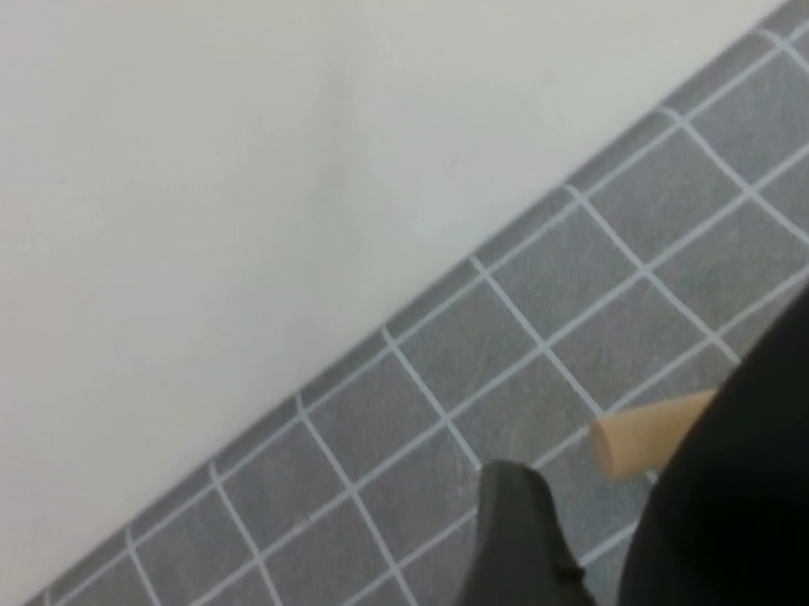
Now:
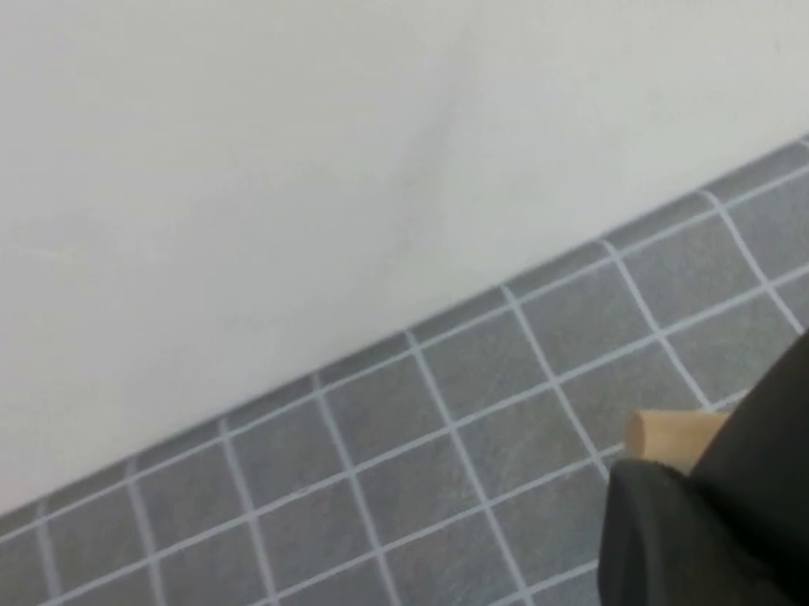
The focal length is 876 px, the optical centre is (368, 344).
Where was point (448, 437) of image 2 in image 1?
[445, 430]
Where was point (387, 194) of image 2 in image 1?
[314, 189]
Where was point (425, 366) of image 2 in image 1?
[406, 360]
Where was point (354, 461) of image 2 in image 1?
[353, 478]
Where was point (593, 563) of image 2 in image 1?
[623, 532]
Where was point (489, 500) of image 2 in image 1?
hidden
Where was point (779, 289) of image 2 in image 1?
[762, 192]
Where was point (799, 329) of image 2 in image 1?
[794, 230]
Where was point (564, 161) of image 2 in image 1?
[497, 110]
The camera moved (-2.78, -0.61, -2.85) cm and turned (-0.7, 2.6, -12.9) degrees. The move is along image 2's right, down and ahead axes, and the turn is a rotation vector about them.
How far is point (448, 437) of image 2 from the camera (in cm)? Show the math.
In image 1: (445, 430)
Lens distortion: small
Without the rotation = (445, 430) rotated by (0.7, -2.6, 12.9) degrees = (385, 430)
Disparity in x = 385 − 448 = -63 px
Pixels from centre = 385 − 368 = 17 px
Depth = (focal length × move right − pixels from centre × move ahead) ÷ disparity = (876 × (-2.78) − 17 × (-2.85)) ÷ (-63) = (-2435.28 − (-48.45)) ÷ (-63) = -2386.83 ÷ (-63) = 37.9 cm
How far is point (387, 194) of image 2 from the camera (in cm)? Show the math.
In image 1: (314, 189)
Lens distortion: small
Without the rotation = (314, 189) rotated by (0.7, -2.6, 12.9) degrees = (312, 165)
Disparity in x = 312 − 387 = -75 px
Pixels from centre = 312 − 368 = -56 px
Depth = (focal length × move right − pixels from centre × move ahead) ÷ disparity = (876 × (-2.78) − (-56) × (-2.85)) ÷ (-75) = (-2435.28 − 159.6) ÷ (-75) = -2594.88 ÷ (-75) = 34.6 cm
